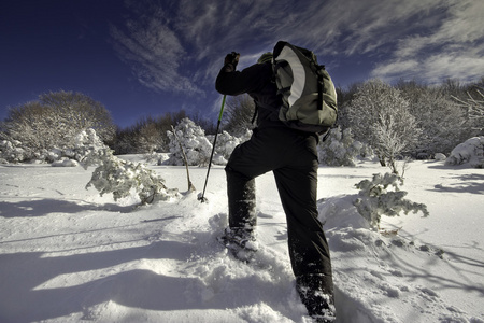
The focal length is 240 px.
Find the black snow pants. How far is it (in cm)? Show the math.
Position in the image: (293, 198)
Opposite edges: (258, 129), (318, 310)
Span in the image = √((318 − 258)² + (310 − 129)²) = 191 px
Real span ≈ 89.6 cm
Distance = focal length × real span / span in the image = 240 × 89.6 / 191 = 112.6 cm
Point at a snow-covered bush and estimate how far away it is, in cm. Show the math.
Position in the image: (118, 172)
Opposite edges: (76, 146), (166, 199)
Span in the image = √((166 − 76)² + (199 − 146)²) = 104 px
Real span ≈ 90.7 cm
Distance = focal length × real span / span in the image = 240 × 90.7 / 104 = 209.3 cm
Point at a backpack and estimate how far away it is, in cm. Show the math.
Position in the image: (303, 89)
Opposite edges: (283, 41), (322, 132)
Span in the image = √((322 − 283)² + (132 − 41)²) = 99 px
Real span ≈ 43.5 cm
Distance = focal length × real span / span in the image = 240 × 43.5 / 99 = 105.5 cm
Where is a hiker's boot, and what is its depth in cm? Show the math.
Position in the image: (240, 242)
Opposite edges: (224, 230), (254, 253)
Span in the image = √((254 − 224)² + (253 − 230)²) = 38 px
Real span ≈ 20.2 cm
Distance = focal length × real span / span in the image = 240 × 20.2 / 38 = 127.6 cm
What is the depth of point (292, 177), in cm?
112.3
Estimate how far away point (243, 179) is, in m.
1.31
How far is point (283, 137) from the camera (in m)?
1.12
